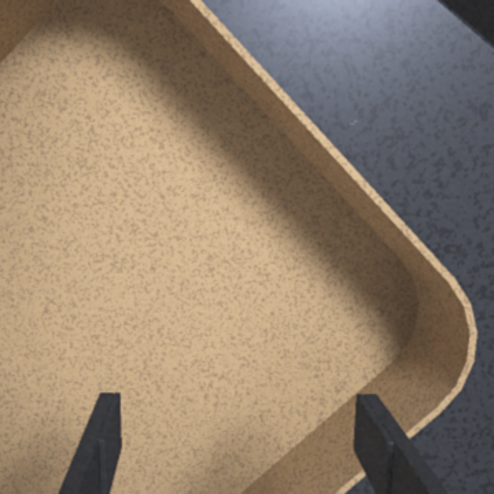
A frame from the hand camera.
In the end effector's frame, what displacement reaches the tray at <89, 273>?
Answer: 5 centimetres to the left / 2 centimetres up / 7 centimetres forward.
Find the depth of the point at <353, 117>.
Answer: Around 20 centimetres.
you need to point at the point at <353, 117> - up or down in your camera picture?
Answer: Up.
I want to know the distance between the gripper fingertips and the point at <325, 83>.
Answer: Around 13 centimetres.
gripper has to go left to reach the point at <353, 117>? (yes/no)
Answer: No.
